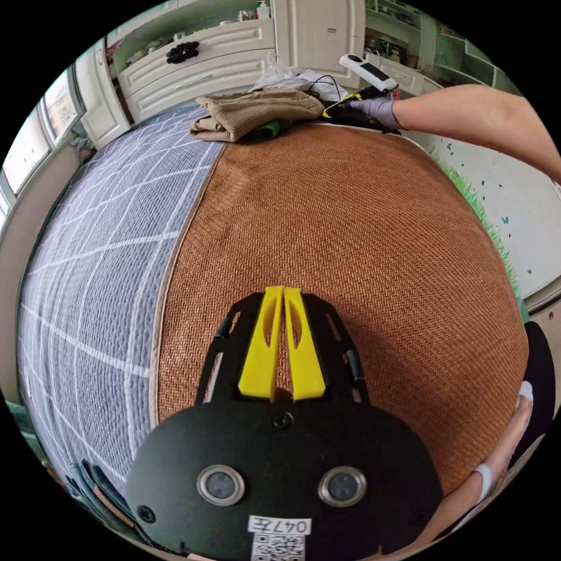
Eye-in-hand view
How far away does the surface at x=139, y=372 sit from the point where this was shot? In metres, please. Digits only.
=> 0.278
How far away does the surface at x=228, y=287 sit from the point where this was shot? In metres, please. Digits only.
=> 0.362
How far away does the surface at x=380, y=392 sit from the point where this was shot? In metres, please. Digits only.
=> 0.249
